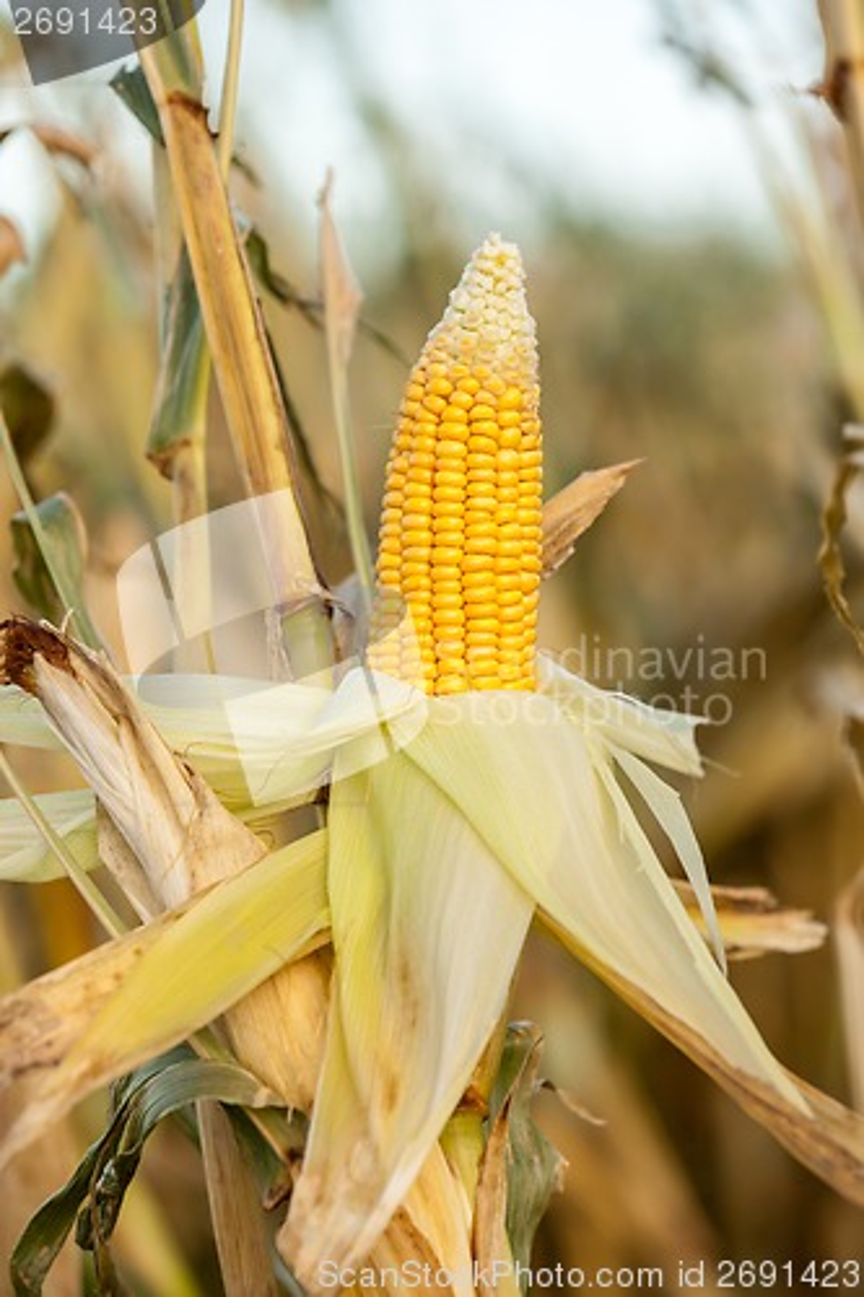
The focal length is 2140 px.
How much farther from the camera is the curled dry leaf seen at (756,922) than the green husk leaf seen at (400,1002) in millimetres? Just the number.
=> 138
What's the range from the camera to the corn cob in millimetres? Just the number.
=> 608
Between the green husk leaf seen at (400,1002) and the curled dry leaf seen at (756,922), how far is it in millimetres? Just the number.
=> 179
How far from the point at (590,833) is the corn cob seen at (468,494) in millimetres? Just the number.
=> 103
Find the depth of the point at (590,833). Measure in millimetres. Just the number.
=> 586
